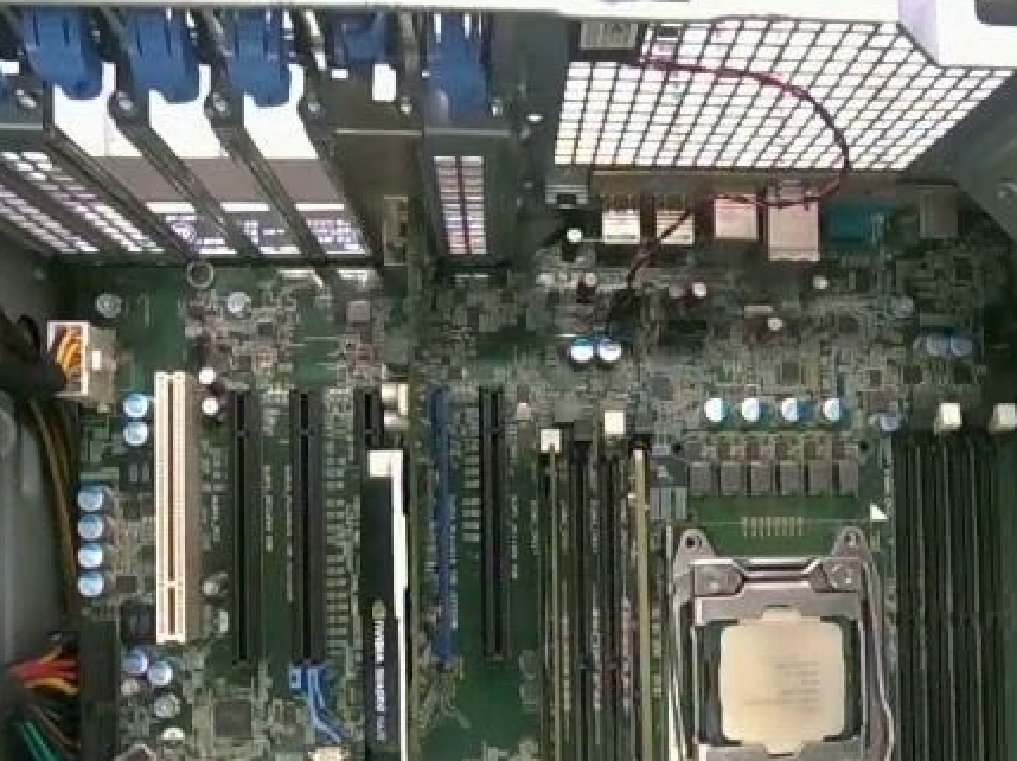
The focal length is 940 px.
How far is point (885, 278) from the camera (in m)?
0.333
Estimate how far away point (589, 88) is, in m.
0.231
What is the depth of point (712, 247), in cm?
31.0
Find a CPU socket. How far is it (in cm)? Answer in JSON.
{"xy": [778, 717], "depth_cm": 31.5}
